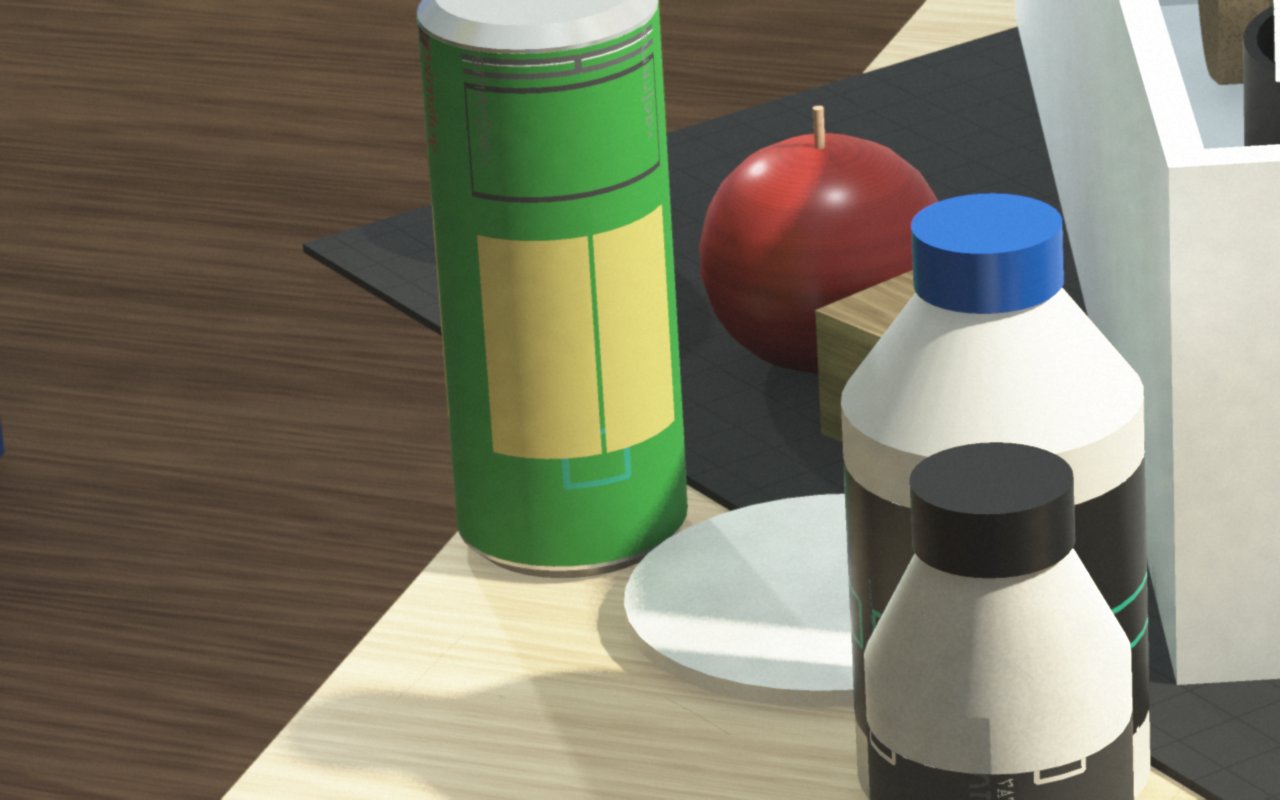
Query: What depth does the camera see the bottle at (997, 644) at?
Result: 980 mm
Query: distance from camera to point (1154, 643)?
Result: 1173 mm
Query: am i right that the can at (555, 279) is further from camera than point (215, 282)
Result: no
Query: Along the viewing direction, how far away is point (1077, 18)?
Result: 1307 mm
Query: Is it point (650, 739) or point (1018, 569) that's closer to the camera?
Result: point (1018, 569)
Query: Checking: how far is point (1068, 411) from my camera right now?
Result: 1067 mm
